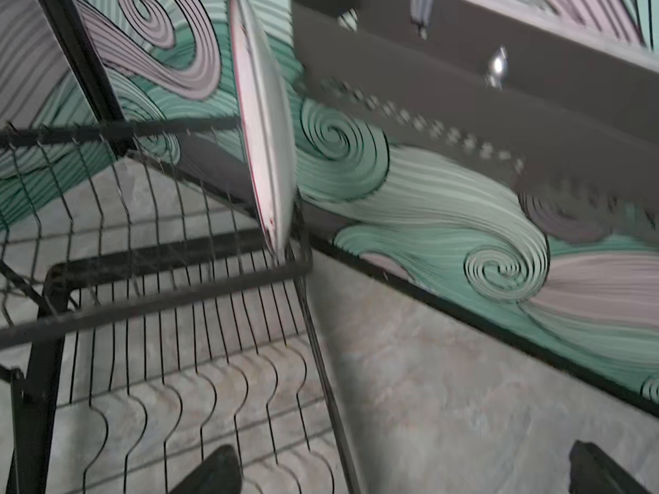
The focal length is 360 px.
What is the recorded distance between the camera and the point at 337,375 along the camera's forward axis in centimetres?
50.4

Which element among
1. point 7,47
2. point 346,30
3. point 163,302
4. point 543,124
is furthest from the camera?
point 7,47

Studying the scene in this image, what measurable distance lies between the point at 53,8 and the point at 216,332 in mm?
495

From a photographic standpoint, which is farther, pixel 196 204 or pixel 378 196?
pixel 196 204

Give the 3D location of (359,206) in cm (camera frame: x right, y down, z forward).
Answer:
(5.2, -5.8, 56.9)

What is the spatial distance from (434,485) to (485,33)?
0.459 m

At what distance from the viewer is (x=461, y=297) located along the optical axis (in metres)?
0.565

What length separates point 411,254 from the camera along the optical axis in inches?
22.40

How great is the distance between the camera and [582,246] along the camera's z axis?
39.9 cm

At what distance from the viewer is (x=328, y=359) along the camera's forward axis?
20.35 inches

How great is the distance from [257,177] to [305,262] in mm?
83

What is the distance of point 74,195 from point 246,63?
57.5cm

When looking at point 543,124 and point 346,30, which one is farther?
point 346,30

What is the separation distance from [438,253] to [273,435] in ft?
1.053

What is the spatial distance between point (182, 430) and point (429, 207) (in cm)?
39.8

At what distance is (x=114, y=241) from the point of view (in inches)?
24.89

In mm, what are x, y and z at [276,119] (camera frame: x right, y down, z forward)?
(-31, -76, 245)

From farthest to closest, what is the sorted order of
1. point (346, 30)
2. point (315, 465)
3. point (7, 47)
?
1. point (7, 47)
2. point (315, 465)
3. point (346, 30)

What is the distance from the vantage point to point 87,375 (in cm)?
49.3

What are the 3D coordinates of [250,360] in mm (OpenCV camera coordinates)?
(-99, 141, 503)

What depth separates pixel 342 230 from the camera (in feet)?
2.057

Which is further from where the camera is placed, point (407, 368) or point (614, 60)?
point (407, 368)

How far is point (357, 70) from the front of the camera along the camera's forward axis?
0.254m
